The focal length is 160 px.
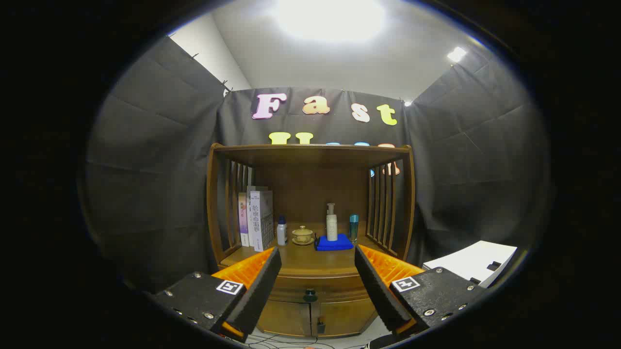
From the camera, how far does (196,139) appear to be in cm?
86.5

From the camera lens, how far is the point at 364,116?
1.256 metres

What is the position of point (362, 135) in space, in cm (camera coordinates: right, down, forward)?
(38.1, -41.4, 119.3)

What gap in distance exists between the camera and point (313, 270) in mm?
377

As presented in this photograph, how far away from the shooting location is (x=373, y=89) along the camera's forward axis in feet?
7.118

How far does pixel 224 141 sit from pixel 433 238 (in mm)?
1772

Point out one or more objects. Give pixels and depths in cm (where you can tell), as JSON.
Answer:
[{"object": "dark knob", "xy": [310, 294]}, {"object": "countertop", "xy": [310, 264], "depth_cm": 41.4}, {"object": "blue cloth", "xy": [334, 243], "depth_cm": 56.0}]

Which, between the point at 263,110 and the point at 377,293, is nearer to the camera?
the point at 377,293

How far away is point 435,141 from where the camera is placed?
37.35 inches

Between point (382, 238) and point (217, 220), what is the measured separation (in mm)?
560

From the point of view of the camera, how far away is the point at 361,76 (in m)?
1.991

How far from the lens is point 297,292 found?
1.071 feet

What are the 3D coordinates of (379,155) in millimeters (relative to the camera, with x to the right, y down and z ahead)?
(180, -82, 419)

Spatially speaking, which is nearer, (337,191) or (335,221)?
(335,221)

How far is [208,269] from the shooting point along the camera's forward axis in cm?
72.9

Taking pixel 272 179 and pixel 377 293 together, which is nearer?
pixel 377 293

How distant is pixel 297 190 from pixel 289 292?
0.483 m

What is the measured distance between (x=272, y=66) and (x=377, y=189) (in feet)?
8.767
